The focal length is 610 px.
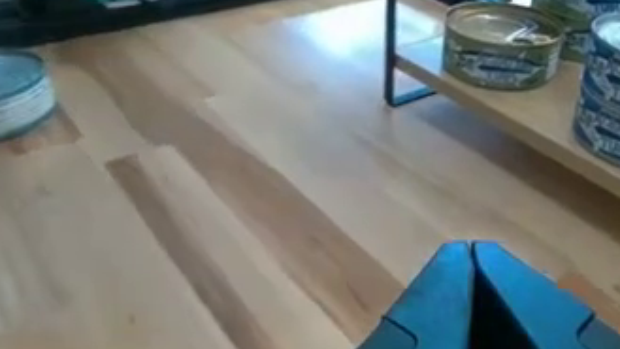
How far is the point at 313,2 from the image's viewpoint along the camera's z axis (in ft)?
2.24

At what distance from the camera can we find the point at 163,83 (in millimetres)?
520

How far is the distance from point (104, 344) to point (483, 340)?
24.9 centimetres

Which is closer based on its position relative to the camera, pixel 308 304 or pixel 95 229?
pixel 308 304

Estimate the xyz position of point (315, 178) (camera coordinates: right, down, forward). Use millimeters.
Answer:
(6, 2, 402)

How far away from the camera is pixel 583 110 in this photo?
1.096 feet

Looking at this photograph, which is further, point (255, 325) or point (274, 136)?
point (274, 136)

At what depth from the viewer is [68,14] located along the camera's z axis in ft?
1.96

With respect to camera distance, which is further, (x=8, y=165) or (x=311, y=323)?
(x=8, y=165)

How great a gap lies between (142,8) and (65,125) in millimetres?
200

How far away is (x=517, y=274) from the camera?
86 millimetres

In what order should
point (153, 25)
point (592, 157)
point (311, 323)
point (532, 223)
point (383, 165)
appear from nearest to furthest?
point (311, 323) → point (592, 157) → point (532, 223) → point (383, 165) → point (153, 25)

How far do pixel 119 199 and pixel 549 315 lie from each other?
0.35 metres

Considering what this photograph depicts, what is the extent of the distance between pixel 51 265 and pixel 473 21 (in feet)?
0.98

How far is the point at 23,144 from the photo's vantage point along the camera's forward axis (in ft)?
1.47

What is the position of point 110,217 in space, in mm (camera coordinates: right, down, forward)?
(-111, 25, 377)

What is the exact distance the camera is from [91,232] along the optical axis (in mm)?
366

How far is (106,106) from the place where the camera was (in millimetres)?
491

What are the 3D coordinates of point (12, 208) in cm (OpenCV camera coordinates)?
(-16.7, 1.9, 38.8)

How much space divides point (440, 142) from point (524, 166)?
0.06 m

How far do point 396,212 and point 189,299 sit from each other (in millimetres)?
128

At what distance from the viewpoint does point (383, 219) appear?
36.3 centimetres

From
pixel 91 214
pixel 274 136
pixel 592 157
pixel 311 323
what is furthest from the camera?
pixel 274 136
